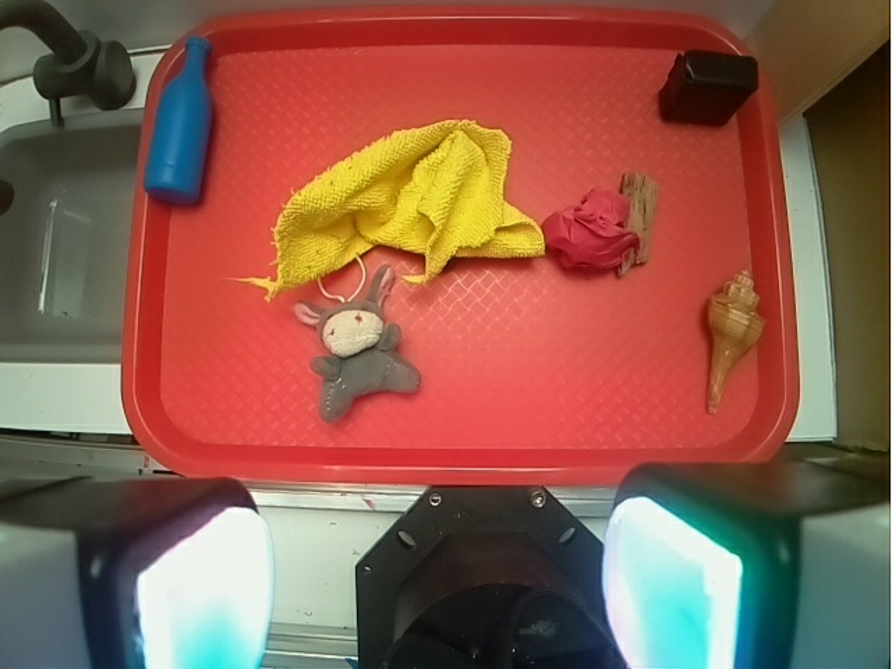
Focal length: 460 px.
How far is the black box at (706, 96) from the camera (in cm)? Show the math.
True size ≈ 4.4 cm
Endpoints: (704, 126), (711, 52)
Size in the image = √((711 − 704)² + (126 − 52)²) = 74 px
Depth = focal length × true size / size in the image = 460 × 4.4 / 74 = 27.4 cm
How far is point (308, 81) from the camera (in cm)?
30.8
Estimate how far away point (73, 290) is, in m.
0.31
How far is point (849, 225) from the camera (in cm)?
27.1
